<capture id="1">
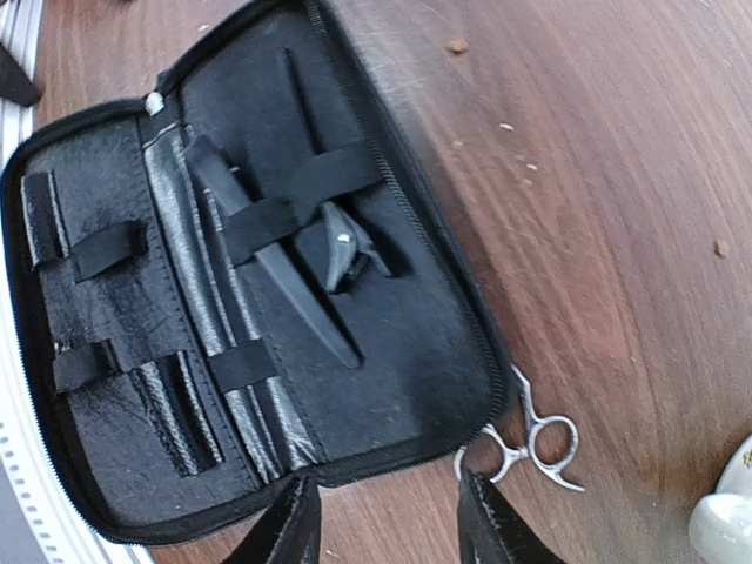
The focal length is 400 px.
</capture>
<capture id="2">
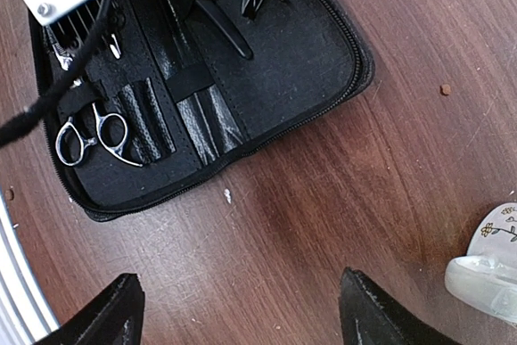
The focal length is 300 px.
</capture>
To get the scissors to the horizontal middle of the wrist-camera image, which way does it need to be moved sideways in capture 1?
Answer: Left
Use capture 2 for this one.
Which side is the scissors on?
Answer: Left
